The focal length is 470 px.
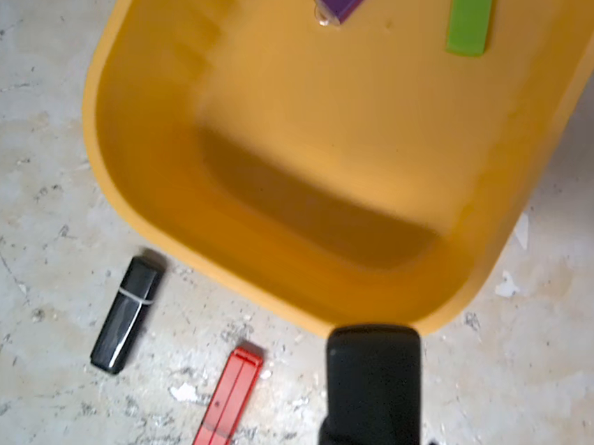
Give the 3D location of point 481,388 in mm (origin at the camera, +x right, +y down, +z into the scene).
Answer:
(93, 77, 224)

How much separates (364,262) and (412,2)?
0.395ft

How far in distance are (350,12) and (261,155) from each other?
0.078 m

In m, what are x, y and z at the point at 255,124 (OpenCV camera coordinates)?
(-0.019, -0.046, 0.239)

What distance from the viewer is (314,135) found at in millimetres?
234

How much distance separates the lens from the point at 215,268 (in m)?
0.181

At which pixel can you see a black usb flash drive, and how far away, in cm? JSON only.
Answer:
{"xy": [373, 388], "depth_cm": 8.0}

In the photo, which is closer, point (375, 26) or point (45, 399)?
point (375, 26)

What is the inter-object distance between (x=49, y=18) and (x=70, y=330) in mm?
150

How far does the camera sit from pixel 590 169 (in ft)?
0.692

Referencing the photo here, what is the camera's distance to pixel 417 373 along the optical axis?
0.079m

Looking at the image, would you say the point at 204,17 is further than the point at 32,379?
No

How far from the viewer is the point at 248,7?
237 mm

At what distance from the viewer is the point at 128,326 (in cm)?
24.9

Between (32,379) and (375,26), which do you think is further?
(32,379)

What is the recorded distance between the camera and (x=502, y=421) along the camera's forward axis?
0.222 meters

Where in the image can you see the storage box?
[144, 156]

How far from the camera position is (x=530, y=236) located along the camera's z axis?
0.217 metres

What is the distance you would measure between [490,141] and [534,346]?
3.80 inches
